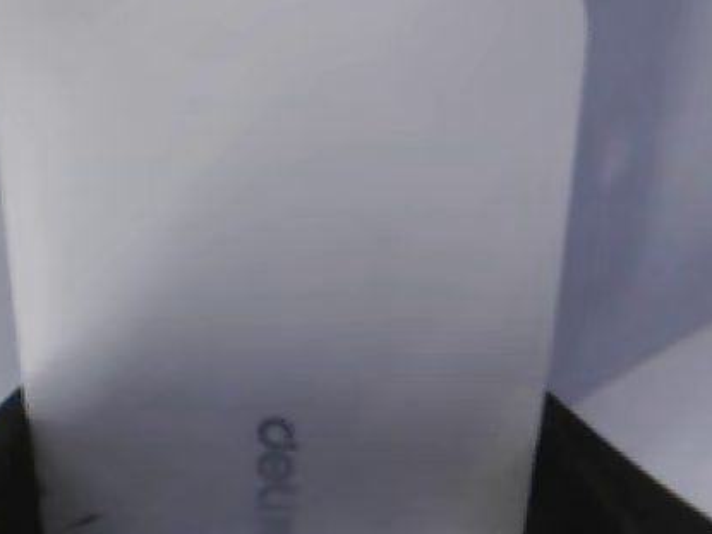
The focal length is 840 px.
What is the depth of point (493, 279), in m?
0.10
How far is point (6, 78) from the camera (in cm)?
9.3
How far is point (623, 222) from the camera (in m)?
0.11
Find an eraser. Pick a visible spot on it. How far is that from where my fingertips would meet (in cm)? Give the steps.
Where the fingertips would meet: at (277, 432), depth ≈ 12.1 cm
Eraser: at (282, 184), depth ≈ 9.5 cm
Forward = object depth − fingertip depth = 9.5 − 12.1 = -2.6 cm
Right of the fingertips ≈ 0.1 cm
Down from the fingertips ≈ -3.3 cm
Straight-line distance = √(forward² + right² + down²) = √((-2.6)² + 0.1² + (-3.3)²) = 4.2 cm
